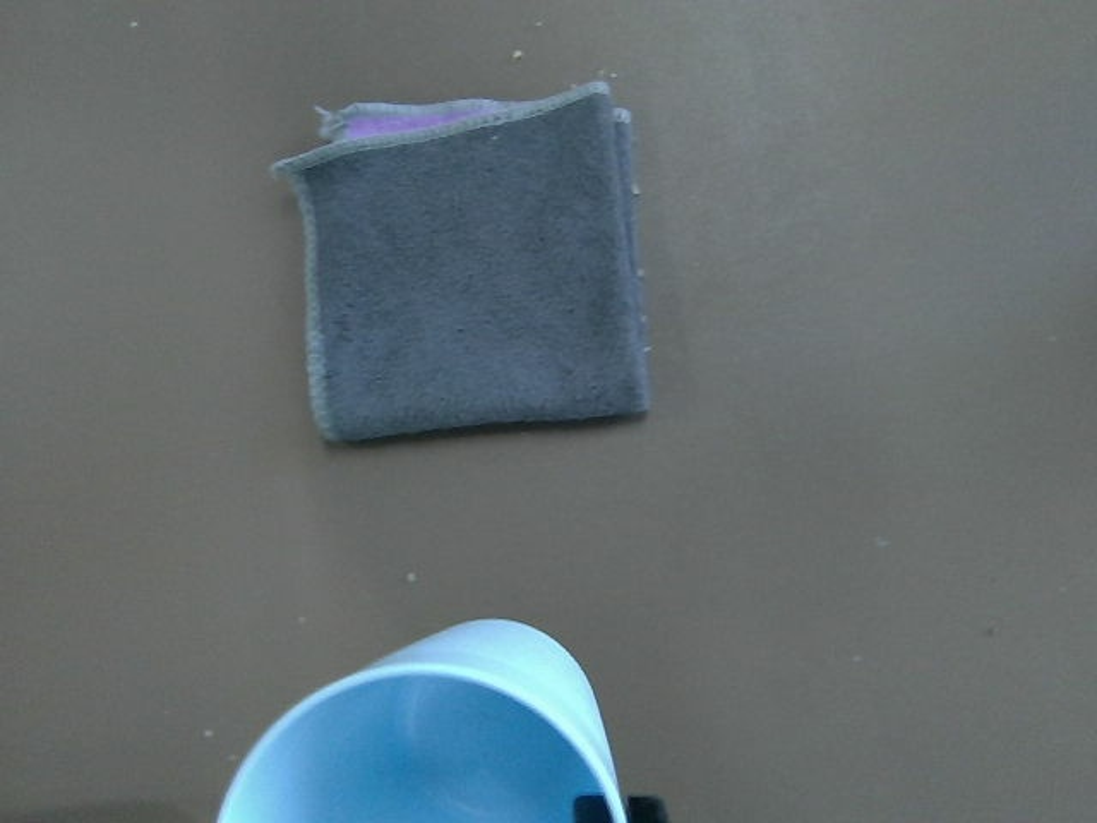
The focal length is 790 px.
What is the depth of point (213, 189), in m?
0.326
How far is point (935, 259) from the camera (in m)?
0.281
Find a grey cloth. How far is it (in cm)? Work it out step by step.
Pixel: (470, 247)
Edges: (307, 277), (633, 246)
Size in the image = sqrt((633 - 307)^2 + (277 - 246)^2) = 327 px
Actual size ≈ 12.5 cm
Depth = focal length * actual size / size in the image = 790 * 12.5 / 327 = 30.2 cm
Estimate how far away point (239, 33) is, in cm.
33.6
